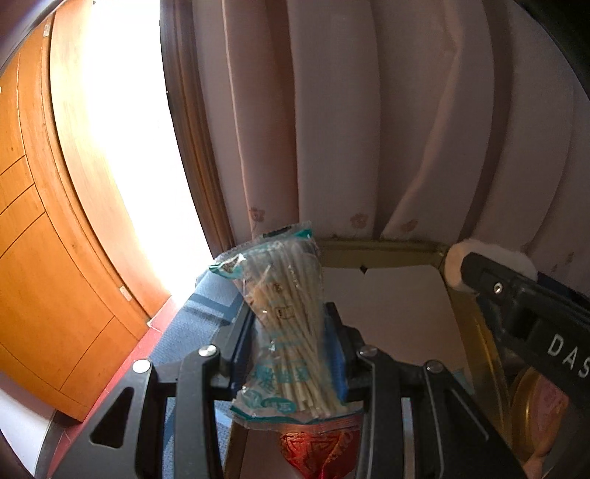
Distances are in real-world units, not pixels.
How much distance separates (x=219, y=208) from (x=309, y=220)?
6.07 inches

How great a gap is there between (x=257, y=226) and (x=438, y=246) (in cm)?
20.0

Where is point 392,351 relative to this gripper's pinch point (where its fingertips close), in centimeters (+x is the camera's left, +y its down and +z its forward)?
(-9.2, 5.4, 4.1)

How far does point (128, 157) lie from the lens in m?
0.574

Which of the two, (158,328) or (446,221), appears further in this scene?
(158,328)

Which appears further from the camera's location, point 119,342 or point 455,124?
point 119,342

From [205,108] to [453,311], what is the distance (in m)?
0.363

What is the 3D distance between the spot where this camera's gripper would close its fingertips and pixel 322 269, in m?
0.128

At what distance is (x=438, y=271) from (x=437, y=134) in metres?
0.164

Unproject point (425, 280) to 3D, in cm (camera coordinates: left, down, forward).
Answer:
(-15.3, 3.2, 21.9)

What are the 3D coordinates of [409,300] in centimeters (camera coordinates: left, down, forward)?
(-12.6, 5.1, 20.7)

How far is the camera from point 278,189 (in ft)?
0.675

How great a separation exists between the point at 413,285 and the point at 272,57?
25.2 centimetres

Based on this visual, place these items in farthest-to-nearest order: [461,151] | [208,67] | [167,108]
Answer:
[167,108] > [208,67] > [461,151]

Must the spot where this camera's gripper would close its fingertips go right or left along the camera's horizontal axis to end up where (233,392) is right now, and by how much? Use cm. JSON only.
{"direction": "left", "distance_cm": 1.8}

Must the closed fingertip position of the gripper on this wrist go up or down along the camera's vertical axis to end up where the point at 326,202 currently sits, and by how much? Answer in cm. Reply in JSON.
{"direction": "up", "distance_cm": 8.0}

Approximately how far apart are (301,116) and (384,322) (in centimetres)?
19.3

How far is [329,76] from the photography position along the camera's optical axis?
0.120 metres

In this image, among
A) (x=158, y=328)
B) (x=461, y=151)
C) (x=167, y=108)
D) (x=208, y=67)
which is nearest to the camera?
(x=461, y=151)

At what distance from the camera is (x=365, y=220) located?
213mm

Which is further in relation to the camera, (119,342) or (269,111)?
(119,342)

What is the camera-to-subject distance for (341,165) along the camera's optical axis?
17.4 centimetres

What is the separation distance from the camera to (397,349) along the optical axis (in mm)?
172

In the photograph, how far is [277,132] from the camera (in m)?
0.164

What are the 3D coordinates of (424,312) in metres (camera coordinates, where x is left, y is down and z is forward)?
(-0.138, 0.061, 0.194)

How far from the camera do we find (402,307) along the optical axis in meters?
0.204

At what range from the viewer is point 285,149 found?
0.574 ft
